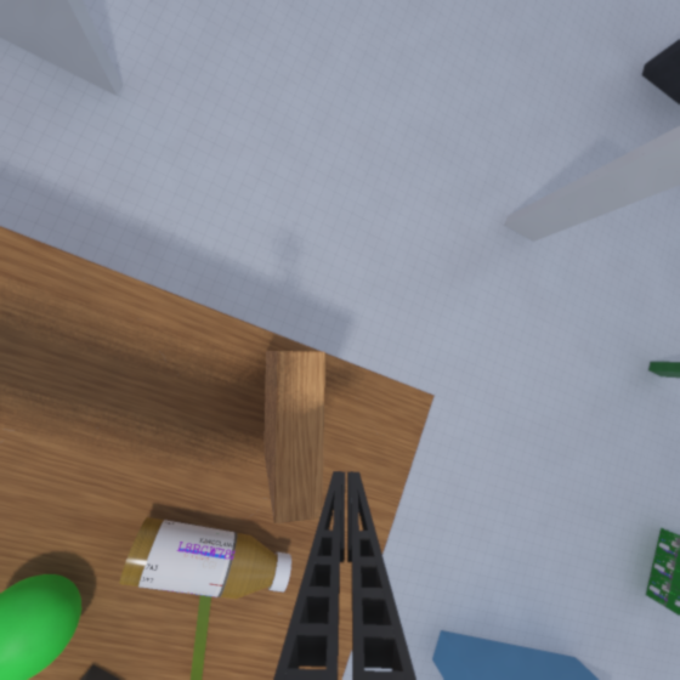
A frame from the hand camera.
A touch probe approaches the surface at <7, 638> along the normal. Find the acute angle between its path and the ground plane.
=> ~65 deg
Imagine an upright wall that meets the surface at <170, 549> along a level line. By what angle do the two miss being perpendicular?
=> ~38 deg
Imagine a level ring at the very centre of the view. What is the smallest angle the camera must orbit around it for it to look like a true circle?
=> ~15 deg
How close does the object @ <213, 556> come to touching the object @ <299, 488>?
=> ~7 centimeters
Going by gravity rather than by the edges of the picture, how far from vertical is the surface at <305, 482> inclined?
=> ~90 deg
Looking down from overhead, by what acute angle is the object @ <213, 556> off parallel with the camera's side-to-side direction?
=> ~18 deg
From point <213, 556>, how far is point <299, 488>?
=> ~15 centimeters
